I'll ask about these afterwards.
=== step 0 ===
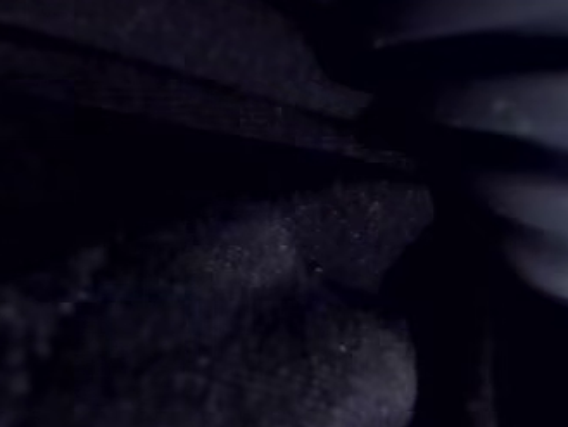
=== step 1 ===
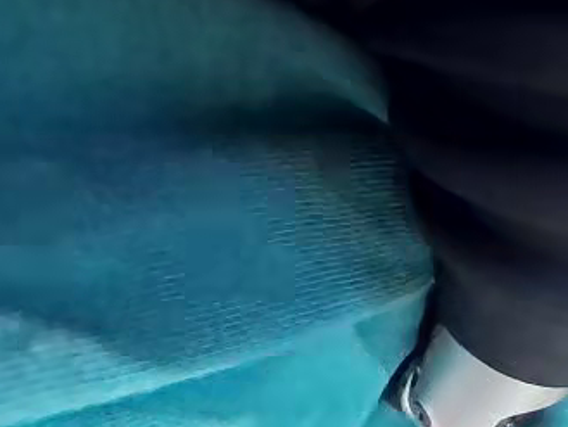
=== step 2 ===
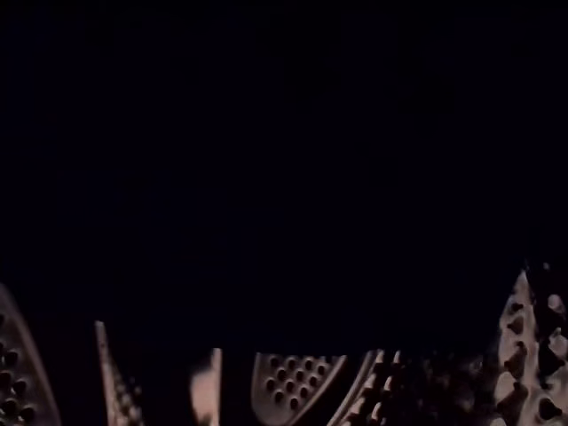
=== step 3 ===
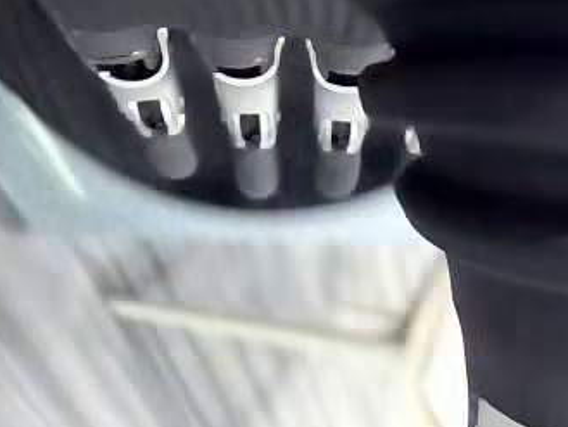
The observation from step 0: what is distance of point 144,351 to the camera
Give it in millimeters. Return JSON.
{"value_mm": 55}
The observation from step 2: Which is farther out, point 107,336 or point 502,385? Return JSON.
{"value": "point 502,385"}
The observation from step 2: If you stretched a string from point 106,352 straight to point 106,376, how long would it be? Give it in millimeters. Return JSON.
{"value_mm": 6}
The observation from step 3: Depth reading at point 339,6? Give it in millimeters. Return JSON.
{"value_mm": 85}
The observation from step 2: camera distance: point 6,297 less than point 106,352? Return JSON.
{"value": false}
